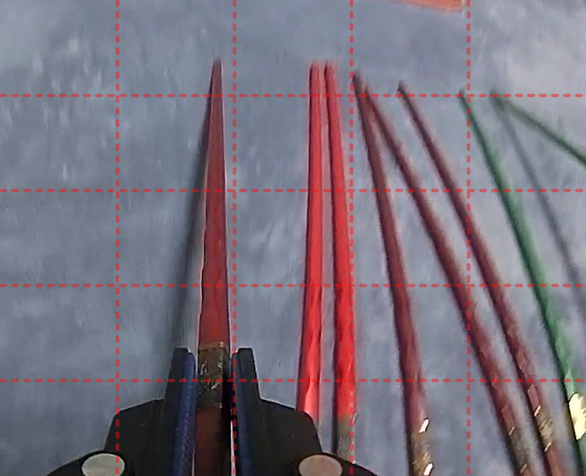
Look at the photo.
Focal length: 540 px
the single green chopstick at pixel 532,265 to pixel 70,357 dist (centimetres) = 23
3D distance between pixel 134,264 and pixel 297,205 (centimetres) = 8
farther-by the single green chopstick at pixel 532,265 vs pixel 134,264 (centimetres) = 6
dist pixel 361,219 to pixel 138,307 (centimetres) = 11
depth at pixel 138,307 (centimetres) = 20
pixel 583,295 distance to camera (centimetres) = 27
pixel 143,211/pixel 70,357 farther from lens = pixel 143,211
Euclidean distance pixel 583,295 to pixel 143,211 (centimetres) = 24
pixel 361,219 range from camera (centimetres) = 25
